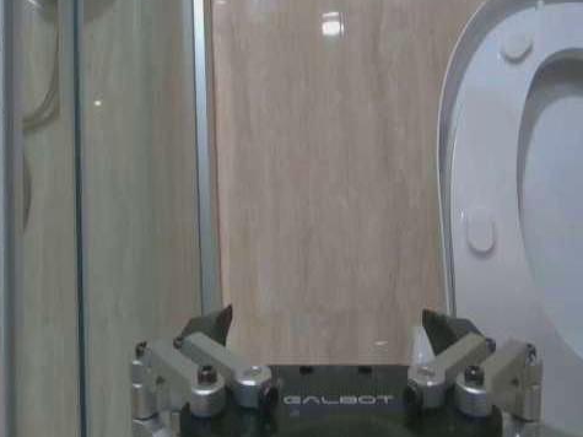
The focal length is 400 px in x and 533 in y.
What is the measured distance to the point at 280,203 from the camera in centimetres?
82.7

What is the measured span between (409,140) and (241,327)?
444mm

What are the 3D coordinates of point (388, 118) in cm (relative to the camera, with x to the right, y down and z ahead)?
(19.7, -15.2, 79.2)

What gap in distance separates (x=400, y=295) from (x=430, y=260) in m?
0.076

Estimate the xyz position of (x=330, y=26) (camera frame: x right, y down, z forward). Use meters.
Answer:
(0.083, -0.306, 0.829)

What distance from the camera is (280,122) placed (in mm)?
838

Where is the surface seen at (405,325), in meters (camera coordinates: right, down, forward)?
(0.222, 0.157, 0.766)

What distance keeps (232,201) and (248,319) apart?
187mm

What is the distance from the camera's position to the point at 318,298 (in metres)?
0.798

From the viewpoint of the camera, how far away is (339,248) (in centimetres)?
79.7

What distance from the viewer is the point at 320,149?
2.678 ft

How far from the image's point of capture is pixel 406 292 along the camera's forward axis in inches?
30.23

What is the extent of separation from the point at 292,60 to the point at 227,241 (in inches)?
12.56

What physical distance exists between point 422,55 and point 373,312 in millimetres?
402

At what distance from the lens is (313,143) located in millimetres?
820

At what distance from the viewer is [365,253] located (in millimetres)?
787

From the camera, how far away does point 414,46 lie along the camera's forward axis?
791mm

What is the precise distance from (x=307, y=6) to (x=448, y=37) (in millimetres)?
300
